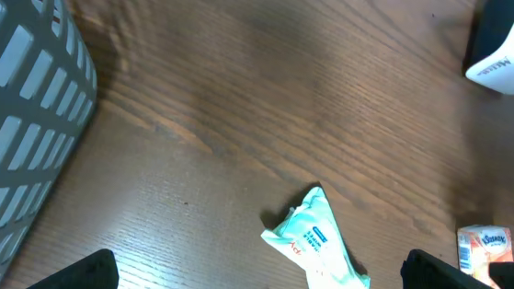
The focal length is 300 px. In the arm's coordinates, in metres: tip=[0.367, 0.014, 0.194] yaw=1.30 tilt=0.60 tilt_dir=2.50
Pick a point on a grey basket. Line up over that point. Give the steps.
Grey basket: pixel (28, 78)
Going straight down, the gripper lands at: (206, 216)
Error right in the image ≈ -0.092 m
Error up in the image ≈ 0.074 m
Image right, in the arm's axes = (cos(yaw), sin(yaw)) = (cos(1.30), sin(1.30)) = (0.267, 0.964)
Image up, in the arm's axes = (-sin(yaw), cos(yaw)) = (-0.964, 0.267)
Move = error right × image right + error up × image up = -0.092 × (0.267, 0.964) + 0.074 × (-0.964, 0.267) = (-0.096, -0.069) m
Goal = tip + move = (0.367, 0.014) + (-0.096, -0.069) = (0.271, -0.055) m
Length of the move = √((-0.096)² + (-0.069)²) = 0.118 m
Already lined up (within 0.02 m)? 0.118 ≥ 0.02, so no
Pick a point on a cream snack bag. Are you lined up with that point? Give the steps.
Cream snack bag: pixel (306, 239)
Going straight down, the gripper lands at: (206, 216)
Error right in the image ≈ 0.089 m
Error up in the image ≈ -0.020 m
Image right, in the arm's axes = (cos(yaw), sin(yaw)) = (cos(1.30), sin(1.30)) = (0.267, 0.964)
Image up, in the arm's axes = (-sin(yaw), cos(yaw)) = (-0.964, 0.267)
Move = error right × image right + error up × image up = 0.089 × (0.267, 0.964) + (-0.020) × (-0.964, 0.267) = (0.043, 0.080) m
Goal = tip + move = (0.367, 0.014) + (0.043, 0.080) = (0.410, 0.094) m
Length of the move = √(0.043² + 0.080²) = 0.091 m
Lined up (within 0.02 m)? 0.091 ≥ 0.02, so no
